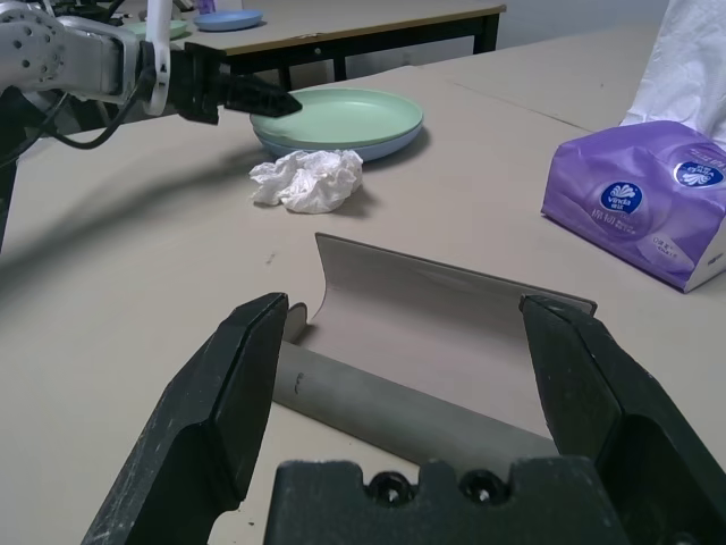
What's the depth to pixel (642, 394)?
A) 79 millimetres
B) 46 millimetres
A) 79 millimetres
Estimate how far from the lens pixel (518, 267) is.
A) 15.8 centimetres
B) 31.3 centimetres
B) 31.3 centimetres
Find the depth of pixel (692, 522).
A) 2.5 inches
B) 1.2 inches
A) 2.5 inches
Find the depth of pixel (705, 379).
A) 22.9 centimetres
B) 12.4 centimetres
A) 22.9 centimetres
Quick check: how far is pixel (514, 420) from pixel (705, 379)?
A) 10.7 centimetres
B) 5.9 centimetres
A) 10.7 centimetres
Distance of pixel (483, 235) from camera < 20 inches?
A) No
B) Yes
B) Yes
